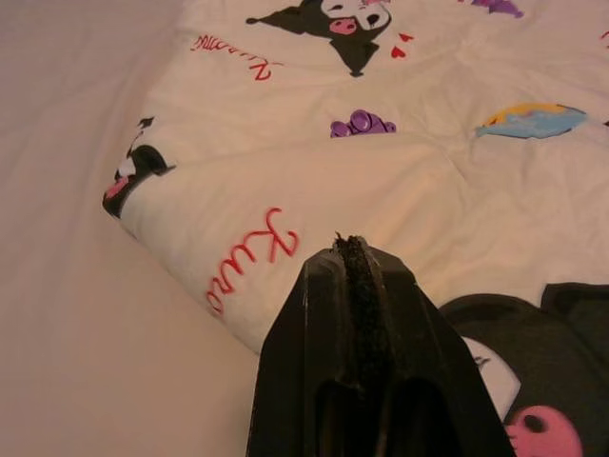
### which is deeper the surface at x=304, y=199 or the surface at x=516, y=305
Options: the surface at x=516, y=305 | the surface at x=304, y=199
the surface at x=304, y=199

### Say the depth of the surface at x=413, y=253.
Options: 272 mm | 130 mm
272 mm

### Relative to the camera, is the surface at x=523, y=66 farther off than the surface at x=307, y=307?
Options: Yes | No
Yes

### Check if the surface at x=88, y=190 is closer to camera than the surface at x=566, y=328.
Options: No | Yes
No

